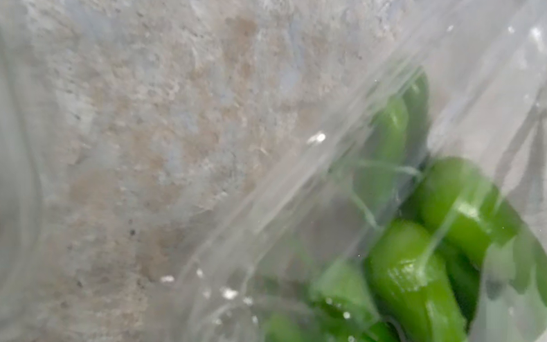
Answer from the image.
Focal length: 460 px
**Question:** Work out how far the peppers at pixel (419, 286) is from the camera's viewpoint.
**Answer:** 12.7 centimeters

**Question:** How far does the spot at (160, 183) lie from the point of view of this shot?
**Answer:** 12.1 centimeters

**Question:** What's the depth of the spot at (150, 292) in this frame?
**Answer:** 11.8 centimeters

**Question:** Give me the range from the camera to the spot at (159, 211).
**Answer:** 12.0 centimeters

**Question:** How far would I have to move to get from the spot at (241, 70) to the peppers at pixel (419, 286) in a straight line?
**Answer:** 7.6 centimeters

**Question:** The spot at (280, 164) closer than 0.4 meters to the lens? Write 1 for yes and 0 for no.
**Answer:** 1

